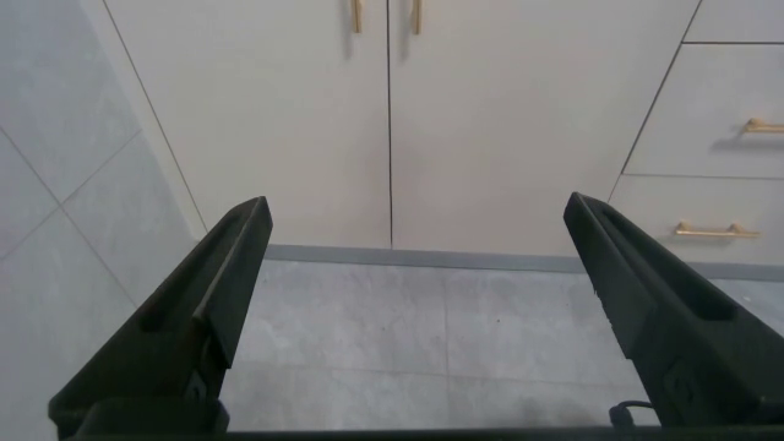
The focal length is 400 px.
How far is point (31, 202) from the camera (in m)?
0.508
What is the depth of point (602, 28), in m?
0.541
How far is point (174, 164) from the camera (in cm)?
75.1
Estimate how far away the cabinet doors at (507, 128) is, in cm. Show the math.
Real size ≈ 40.1 cm
Edges: (392, 128), (638, 128)
Apparent size = 638 - 392 = 246 px
Depth = focal length * real size / apparent size = 400 * 40.1 / 246 = 65.2 cm
